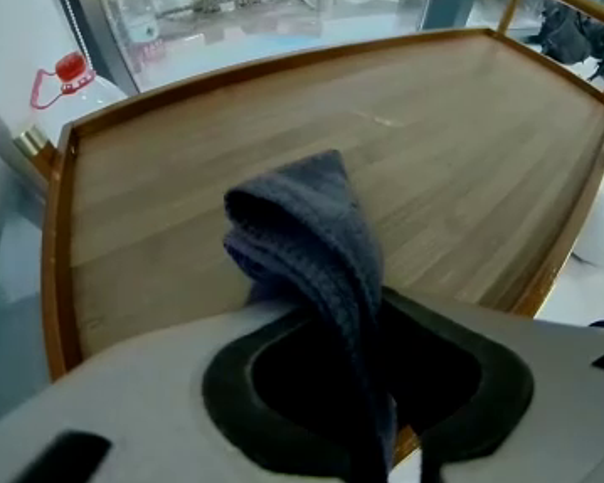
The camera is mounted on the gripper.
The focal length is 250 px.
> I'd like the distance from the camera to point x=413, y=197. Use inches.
6.3
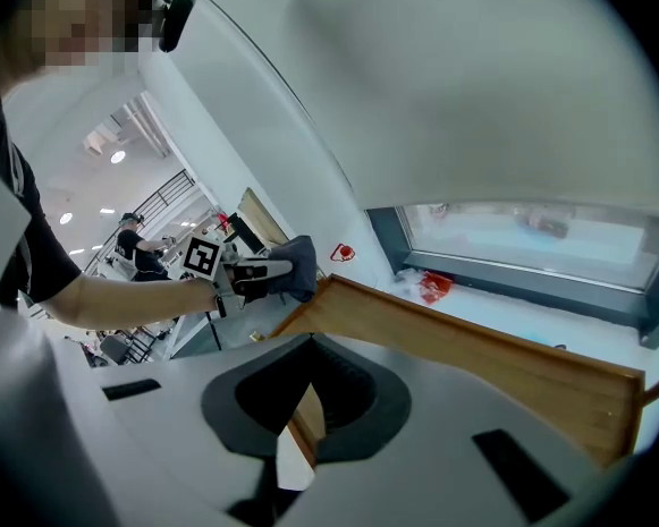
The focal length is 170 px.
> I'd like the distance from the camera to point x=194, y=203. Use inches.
205.3
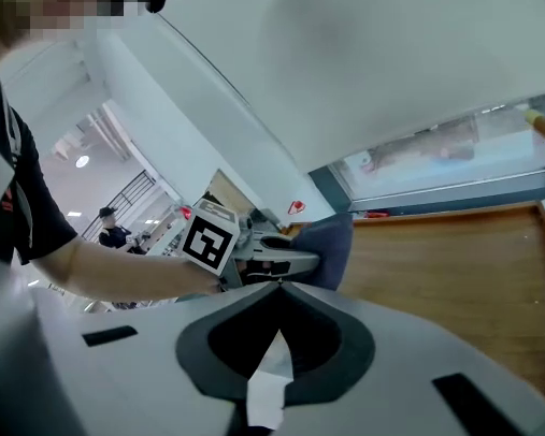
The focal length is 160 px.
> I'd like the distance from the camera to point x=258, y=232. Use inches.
11.4
